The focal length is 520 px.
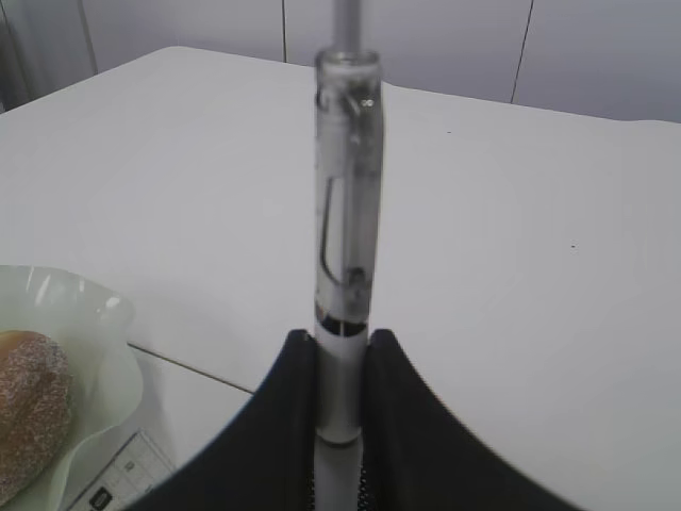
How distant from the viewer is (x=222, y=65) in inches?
35.32

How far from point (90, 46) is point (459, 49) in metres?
0.799

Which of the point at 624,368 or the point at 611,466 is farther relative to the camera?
the point at 624,368

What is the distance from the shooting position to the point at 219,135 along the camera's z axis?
2.173ft

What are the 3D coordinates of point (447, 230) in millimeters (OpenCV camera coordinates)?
(99, -4, 492)

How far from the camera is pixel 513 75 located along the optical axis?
0.851m

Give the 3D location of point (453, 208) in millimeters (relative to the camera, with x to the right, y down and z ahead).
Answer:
(112, -27, 526)

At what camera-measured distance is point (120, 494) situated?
0.935ft

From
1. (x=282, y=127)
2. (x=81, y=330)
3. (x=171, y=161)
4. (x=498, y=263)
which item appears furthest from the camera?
(x=282, y=127)

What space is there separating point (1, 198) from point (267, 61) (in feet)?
1.672

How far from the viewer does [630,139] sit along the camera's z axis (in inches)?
25.77

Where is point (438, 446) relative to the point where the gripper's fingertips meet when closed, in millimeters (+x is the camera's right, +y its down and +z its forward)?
(15, 4, -48)

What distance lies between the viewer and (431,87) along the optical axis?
0.909 metres

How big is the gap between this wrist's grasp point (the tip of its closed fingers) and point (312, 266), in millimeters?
326

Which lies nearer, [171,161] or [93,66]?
[171,161]

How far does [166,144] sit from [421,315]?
0.407m

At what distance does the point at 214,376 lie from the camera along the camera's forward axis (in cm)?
35.2

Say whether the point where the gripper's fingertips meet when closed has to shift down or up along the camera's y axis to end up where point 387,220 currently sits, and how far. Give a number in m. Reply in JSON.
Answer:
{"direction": "up", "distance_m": 0.039}

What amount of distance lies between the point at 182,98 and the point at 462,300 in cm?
54.8

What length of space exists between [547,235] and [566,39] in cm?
45.6

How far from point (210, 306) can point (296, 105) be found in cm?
41.7

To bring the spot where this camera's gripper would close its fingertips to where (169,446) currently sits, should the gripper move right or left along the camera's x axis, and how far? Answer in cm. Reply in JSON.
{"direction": "left", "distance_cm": 10.0}

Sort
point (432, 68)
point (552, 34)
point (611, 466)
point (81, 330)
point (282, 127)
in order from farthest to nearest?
point (432, 68) → point (552, 34) → point (282, 127) → point (81, 330) → point (611, 466)

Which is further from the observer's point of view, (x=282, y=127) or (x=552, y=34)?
(x=552, y=34)

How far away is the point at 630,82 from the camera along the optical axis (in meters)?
0.799

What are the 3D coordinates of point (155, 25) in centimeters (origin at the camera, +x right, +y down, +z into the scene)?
(-37.2, -41.8, 104.7)

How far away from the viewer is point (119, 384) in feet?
0.971
